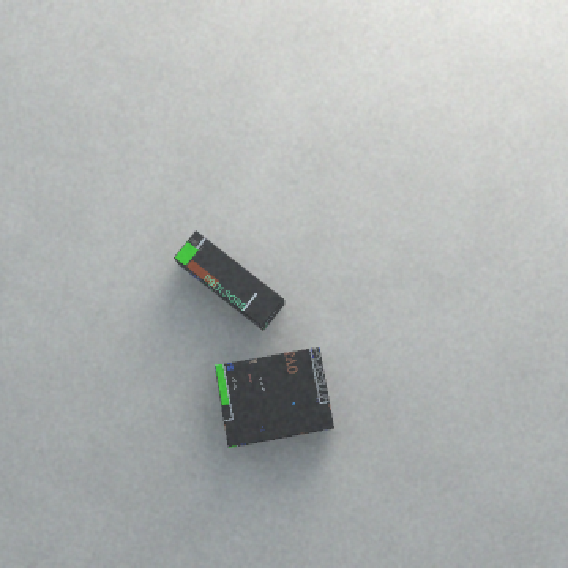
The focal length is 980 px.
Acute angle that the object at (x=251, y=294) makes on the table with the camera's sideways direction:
38 degrees
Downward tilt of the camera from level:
81 degrees
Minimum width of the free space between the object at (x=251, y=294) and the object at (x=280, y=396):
2.1 centimeters
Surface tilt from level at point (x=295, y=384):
0 degrees
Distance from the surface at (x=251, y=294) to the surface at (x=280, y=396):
7.6 centimeters
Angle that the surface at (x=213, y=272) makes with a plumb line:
90 degrees
